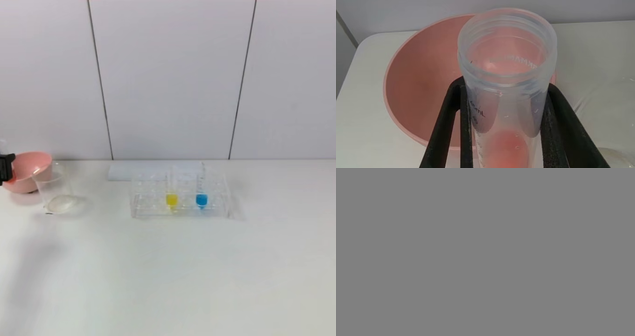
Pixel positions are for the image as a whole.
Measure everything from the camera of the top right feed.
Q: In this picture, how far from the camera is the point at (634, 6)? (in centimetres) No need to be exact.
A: About 36 centimetres.
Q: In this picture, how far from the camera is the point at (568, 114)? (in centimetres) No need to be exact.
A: About 10 centimetres.
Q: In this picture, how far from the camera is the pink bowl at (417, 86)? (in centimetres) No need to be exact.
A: About 29 centimetres.
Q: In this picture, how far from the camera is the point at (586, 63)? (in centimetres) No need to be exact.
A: About 34 centimetres.
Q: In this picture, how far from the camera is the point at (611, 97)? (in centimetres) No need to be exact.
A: About 20 centimetres.
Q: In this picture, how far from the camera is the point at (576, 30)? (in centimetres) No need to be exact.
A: About 37 centimetres.
